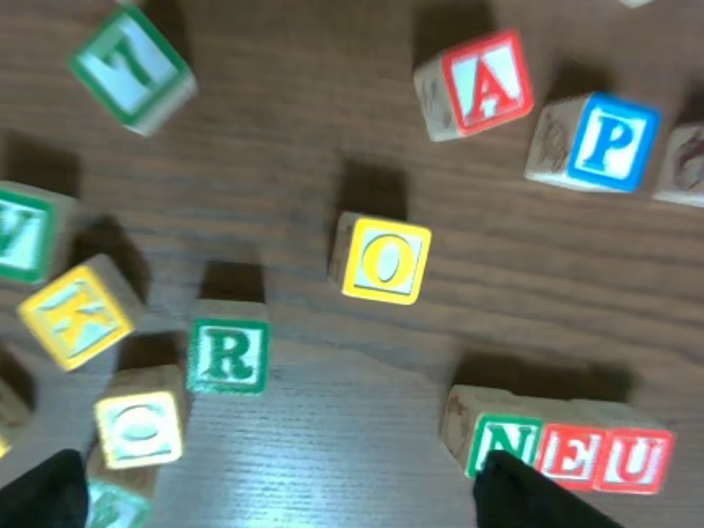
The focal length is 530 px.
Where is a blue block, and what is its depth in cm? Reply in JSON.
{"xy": [620, 123], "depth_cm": 19.5}
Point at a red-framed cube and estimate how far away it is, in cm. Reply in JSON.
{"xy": [638, 450], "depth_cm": 22.6}
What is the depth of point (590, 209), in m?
0.232
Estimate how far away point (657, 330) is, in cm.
24.8
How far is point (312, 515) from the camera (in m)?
0.253
